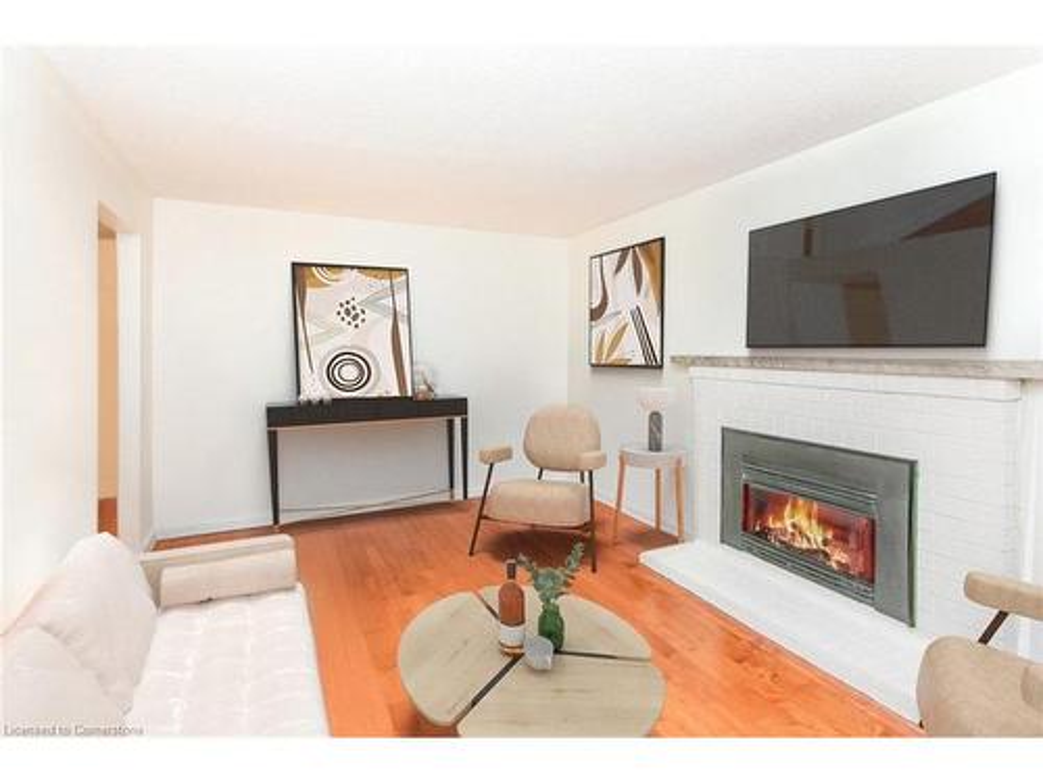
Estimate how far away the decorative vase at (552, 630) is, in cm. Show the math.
Edges: (555, 602), (555, 652)
Actual size ≈ 15.4 cm
Size in pixels = 652 - 602 = 50 px
Focal length ≈ 540 px
Depth = focal length × actual size / size in pixels = 540 × 15.4 / 50 = 166.3 cm
